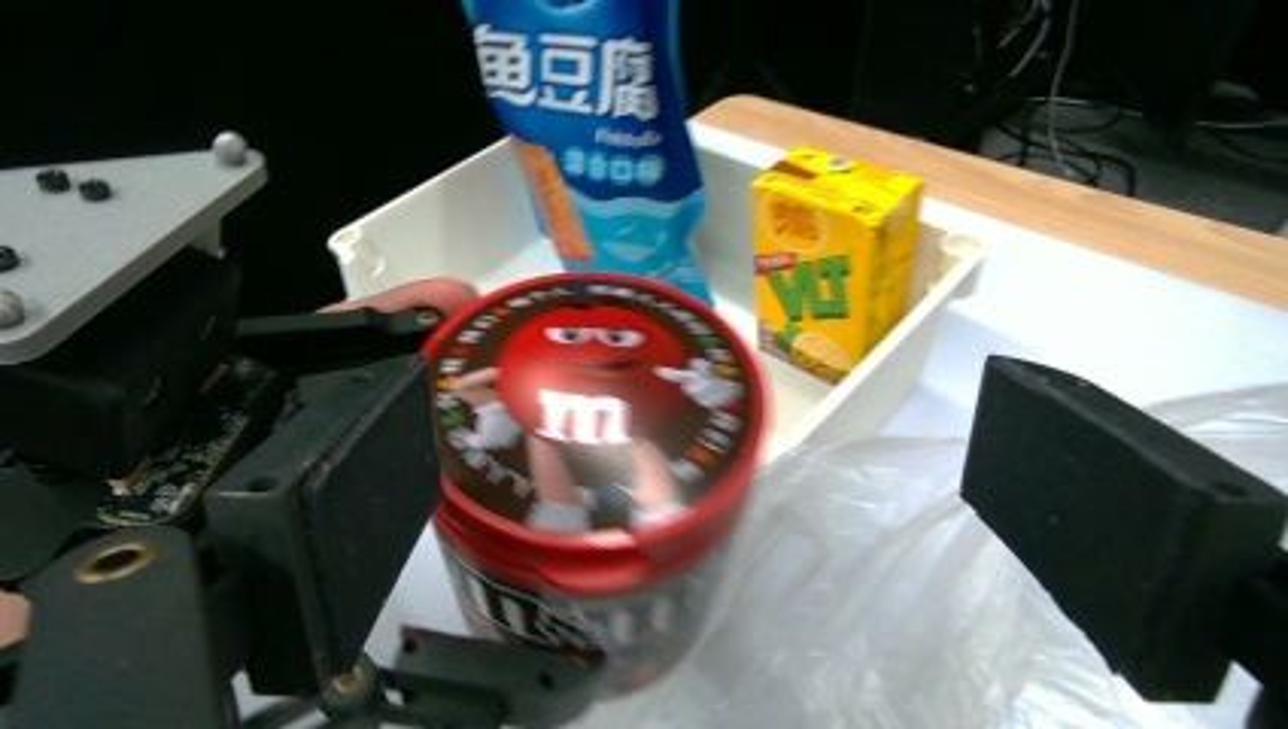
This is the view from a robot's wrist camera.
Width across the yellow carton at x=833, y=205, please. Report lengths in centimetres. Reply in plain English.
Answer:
That'd be about 7.2 cm.
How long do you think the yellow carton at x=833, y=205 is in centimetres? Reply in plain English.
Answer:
It's 10.7 cm long.
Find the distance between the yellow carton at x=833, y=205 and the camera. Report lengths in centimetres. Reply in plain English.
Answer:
Estimated at 27.4 cm.
